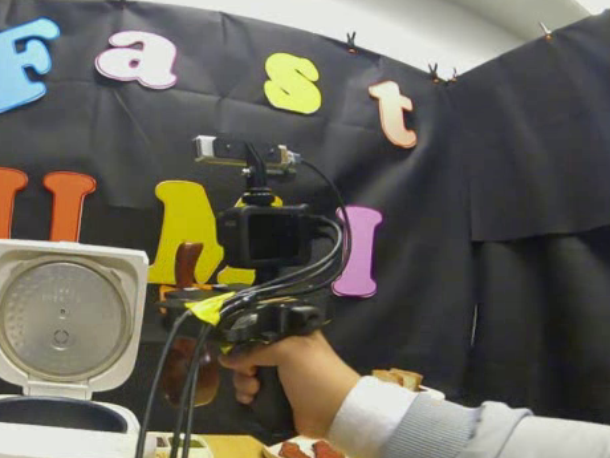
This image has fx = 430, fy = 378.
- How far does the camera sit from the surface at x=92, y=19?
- About 101.9 cm from the camera.
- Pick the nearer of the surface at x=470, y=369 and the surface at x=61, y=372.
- It's the surface at x=61, y=372.
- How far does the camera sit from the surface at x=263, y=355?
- Depth: 33.8 cm.
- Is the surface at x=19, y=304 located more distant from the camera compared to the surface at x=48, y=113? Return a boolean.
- false
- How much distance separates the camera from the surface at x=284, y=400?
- Roughly 33.9 cm.
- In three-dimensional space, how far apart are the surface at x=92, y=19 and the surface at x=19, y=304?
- They're about 102.2 cm apart.
